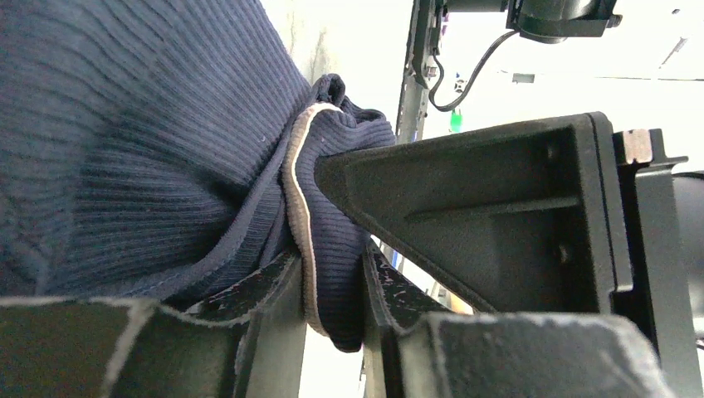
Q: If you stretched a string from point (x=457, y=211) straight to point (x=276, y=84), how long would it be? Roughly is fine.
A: ~67 millimetres
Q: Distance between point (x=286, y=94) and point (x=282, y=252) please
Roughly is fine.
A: roughly 51 millimetres
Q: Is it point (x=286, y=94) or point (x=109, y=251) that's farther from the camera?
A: That would be point (x=286, y=94).
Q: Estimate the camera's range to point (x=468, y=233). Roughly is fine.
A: Approximately 112 millimetres.
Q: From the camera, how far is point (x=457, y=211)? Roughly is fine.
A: Somewhere near 110 millimetres.
